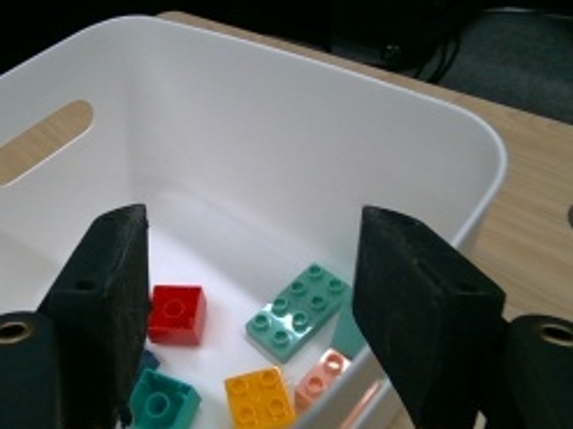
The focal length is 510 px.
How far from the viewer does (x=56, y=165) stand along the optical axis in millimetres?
324

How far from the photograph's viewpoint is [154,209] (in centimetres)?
39.0

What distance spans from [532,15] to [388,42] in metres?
0.548

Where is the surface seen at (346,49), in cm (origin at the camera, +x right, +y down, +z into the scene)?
(18.5, -52.6, 167.1)

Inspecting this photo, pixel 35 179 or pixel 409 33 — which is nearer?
pixel 35 179

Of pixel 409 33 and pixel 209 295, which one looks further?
pixel 409 33

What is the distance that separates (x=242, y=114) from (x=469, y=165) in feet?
0.459

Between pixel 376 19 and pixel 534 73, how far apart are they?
0.476 metres

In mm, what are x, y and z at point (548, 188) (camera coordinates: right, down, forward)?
(180, -17, 381)

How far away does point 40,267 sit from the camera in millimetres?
337

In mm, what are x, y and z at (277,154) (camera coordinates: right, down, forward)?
(-7, -36, 309)

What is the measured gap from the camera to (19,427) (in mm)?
49

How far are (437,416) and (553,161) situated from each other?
0.368 metres

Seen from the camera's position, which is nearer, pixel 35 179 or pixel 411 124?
pixel 411 124

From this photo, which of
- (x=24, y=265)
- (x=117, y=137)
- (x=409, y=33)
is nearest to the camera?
(x=24, y=265)

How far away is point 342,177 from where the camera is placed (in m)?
0.283

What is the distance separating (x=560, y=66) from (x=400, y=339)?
173.6cm

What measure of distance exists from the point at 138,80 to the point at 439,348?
1.009 ft

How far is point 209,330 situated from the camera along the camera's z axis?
12.40 inches

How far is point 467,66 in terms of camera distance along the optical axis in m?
1.626

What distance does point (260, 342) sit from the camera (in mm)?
298

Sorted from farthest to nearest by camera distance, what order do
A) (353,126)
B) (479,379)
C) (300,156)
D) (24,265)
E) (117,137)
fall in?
(117,137) > (24,265) > (300,156) > (353,126) > (479,379)

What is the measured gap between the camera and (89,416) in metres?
0.076
